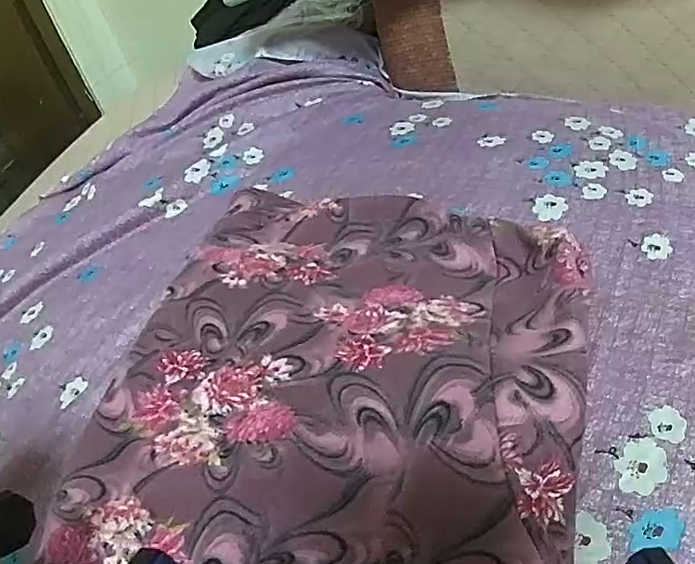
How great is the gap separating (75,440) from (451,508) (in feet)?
0.807

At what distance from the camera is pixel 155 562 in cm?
10.0

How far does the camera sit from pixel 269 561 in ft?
0.561

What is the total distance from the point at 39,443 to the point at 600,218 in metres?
0.376

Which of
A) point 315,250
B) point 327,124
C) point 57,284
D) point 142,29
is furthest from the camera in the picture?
point 142,29

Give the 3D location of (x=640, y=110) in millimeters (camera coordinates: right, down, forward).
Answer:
(236, -154, 419)

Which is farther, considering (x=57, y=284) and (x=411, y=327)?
(x=57, y=284)

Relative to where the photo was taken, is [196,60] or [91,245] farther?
[196,60]

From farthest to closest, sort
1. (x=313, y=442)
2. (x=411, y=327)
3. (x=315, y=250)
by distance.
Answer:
(x=315, y=250), (x=411, y=327), (x=313, y=442)

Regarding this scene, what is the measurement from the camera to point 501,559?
146mm

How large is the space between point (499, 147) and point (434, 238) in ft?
0.568

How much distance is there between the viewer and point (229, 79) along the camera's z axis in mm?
623

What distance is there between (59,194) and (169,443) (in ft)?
1.817

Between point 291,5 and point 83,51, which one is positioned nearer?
point 291,5

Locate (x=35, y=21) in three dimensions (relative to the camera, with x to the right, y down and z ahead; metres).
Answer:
(-0.683, -0.604, 1.034)

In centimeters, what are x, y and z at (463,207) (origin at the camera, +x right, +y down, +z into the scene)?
(7.5, -5.0, 37.0)

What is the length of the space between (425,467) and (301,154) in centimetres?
38.4

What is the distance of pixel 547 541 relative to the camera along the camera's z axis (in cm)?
14.9

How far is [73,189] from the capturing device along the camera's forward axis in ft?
2.131

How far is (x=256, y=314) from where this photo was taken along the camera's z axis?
267mm

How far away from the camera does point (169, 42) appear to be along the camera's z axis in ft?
3.651

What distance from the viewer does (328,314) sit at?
25.9 centimetres

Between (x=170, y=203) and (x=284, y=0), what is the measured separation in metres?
0.440
